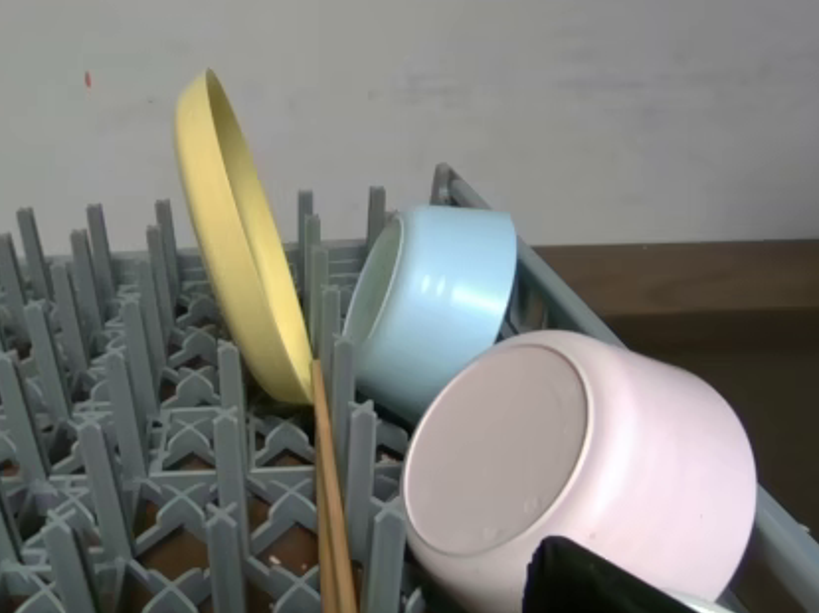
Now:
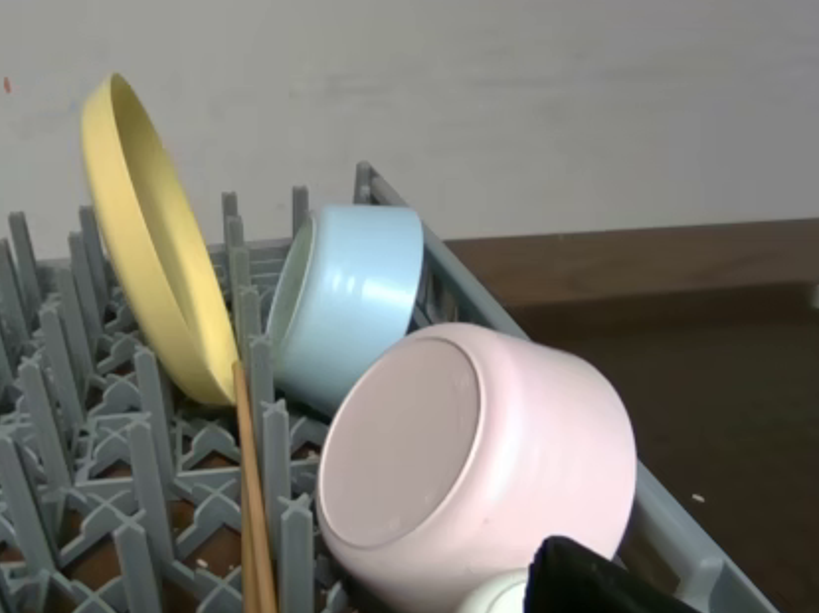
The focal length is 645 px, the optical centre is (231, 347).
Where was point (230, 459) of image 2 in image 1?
[302, 458]
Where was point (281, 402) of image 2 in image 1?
[369, 403]
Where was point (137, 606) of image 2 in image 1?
[221, 597]
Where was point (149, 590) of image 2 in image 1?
[234, 582]
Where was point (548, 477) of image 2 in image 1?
[661, 494]
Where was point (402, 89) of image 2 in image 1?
[485, 91]
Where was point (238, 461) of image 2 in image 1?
[312, 461]
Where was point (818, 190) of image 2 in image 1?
out of view
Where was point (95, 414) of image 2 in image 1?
[168, 406]
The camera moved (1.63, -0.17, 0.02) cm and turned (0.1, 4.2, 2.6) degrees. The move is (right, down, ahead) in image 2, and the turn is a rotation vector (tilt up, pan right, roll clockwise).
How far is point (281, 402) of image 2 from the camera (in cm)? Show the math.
In image 1: (369, 403)
Lens distortion: small
With the camera's turn undone = (369, 403) rotated by (-0.1, -4.2, -2.6) degrees = (323, 398)
Parallax in x = 323 − 281 = 42 px
Pixels from centre = 323 − 231 = 92 px
Depth = (focal length × move right − pixels from centre × move ahead) / parallax = (645 × 1.63 − 92 × 0.02) / 42 = (1051.35 − 1.84) / 42 = 1049.51 / 42 = 25.0 cm
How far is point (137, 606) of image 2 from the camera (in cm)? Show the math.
In image 1: (221, 597)
Lens distortion: small
With the camera's turn undone = (221, 597) rotated by (-0.1, -4.2, -2.6) degrees = (185, 600)
Parallax in x = 185 − 137 = 48 px
Pixels from centre = 185 − 231 = -46 px
Depth = (focal length × move right − pixels from centre × move ahead) / parallax = (645 × 1.63 − (-46) × 0.02) / 48 = (1051.35 − (-0.92)) / 48 = 1052.27 / 48 = 21.9 cm
